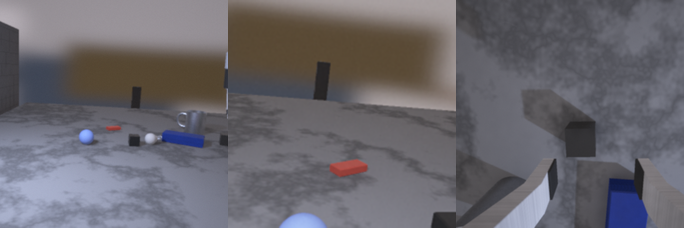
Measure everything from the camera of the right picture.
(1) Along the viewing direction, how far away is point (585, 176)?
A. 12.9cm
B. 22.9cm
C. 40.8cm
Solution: B. 22.9cm
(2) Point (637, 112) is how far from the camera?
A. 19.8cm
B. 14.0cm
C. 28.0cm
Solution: A. 19.8cm
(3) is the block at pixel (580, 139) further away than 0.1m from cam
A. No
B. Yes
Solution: B. Yes
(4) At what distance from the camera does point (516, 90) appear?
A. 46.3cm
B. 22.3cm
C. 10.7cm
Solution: B. 22.3cm
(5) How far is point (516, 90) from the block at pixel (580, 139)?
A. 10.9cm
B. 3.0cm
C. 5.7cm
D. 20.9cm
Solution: A. 10.9cm
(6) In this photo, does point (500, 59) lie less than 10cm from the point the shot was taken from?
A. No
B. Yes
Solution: A. No
